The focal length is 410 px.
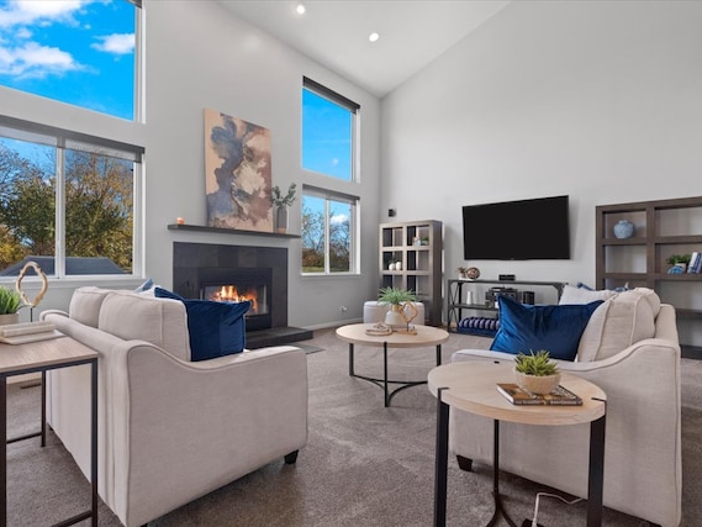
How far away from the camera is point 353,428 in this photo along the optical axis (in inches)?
98.8

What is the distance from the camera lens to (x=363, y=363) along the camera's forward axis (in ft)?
13.5

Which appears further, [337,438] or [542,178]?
[542,178]

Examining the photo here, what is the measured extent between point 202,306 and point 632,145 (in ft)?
18.1

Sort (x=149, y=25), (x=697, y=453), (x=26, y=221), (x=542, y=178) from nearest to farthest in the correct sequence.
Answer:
(x=697, y=453) < (x=26, y=221) < (x=149, y=25) < (x=542, y=178)

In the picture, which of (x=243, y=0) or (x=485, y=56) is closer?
(x=243, y=0)

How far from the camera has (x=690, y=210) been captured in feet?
15.6

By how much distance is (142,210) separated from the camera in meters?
4.21

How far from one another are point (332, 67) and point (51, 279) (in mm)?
4918

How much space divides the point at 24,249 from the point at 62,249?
0.29 meters

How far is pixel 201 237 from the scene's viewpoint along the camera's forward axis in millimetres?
4711

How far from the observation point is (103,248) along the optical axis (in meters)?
3.99

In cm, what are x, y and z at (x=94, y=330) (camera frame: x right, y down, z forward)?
(-113, 29, 174)

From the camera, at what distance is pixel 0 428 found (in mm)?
1277

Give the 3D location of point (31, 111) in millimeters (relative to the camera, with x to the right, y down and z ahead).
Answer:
(-2780, -1320, 3435)

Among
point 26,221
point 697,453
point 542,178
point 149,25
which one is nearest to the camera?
point 697,453

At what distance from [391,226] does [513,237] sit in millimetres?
1946

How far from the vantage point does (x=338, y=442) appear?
7.59ft

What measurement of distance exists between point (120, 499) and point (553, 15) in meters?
7.00

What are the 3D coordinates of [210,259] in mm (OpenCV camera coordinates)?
(-1683, -44, 4792)

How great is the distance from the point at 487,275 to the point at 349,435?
14.6ft

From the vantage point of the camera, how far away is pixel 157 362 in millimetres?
1447

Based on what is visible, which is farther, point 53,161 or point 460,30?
point 460,30
